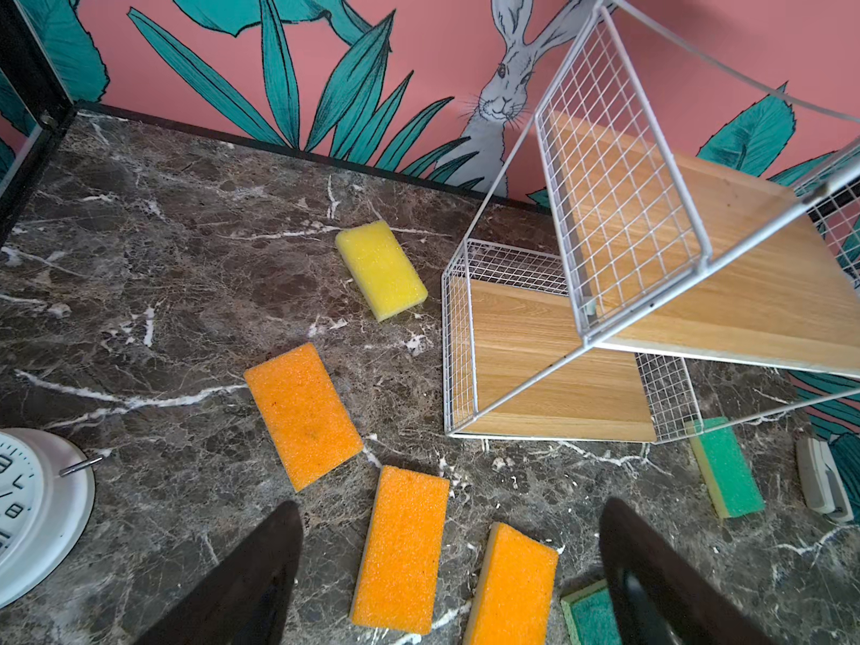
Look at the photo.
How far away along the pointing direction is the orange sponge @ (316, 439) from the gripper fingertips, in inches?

approx. 7.5 in

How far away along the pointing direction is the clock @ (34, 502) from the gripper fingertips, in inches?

approx. 3.8 in

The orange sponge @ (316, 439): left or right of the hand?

left

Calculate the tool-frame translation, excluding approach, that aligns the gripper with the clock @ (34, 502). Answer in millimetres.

273 mm to the left, 124 mm down

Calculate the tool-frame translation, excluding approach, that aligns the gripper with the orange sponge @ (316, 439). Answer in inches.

4.9 in to the left, 6.5 in down

